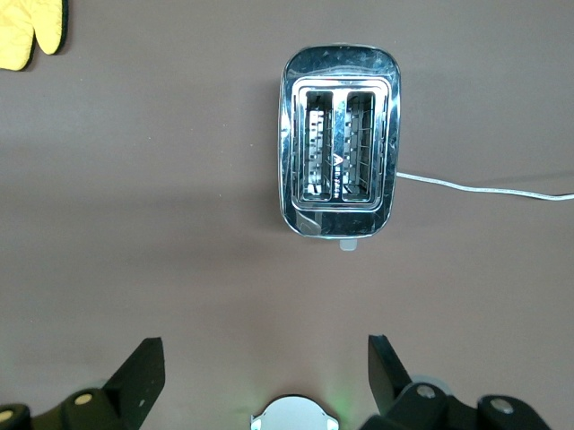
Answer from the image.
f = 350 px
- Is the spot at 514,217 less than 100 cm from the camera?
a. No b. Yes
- b. Yes
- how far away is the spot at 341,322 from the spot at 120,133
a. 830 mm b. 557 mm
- b. 557 mm
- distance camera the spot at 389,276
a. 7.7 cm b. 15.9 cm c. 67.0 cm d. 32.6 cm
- c. 67.0 cm
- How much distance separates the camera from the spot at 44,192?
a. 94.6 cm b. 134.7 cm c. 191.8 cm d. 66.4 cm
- d. 66.4 cm
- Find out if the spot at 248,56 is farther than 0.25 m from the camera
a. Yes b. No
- a. Yes
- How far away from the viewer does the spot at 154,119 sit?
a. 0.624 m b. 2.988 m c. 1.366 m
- a. 0.624 m
